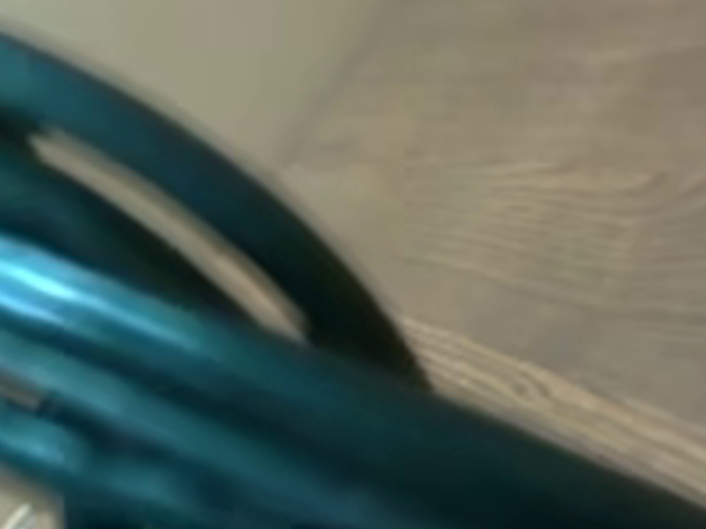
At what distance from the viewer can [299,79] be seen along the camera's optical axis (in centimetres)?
107.0

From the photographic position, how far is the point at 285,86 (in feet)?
3.498

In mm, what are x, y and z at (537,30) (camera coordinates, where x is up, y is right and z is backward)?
(164, 125, -857)

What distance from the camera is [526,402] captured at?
606 mm

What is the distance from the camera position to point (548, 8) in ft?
2.831

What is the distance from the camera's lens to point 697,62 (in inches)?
27.17

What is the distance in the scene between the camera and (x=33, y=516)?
99.7cm

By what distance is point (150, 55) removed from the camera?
1009mm

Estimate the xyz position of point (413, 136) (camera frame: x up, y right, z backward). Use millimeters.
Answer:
(95, 41, -898)

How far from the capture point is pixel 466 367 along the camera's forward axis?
0.663 meters

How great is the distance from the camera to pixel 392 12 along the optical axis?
3.581 feet
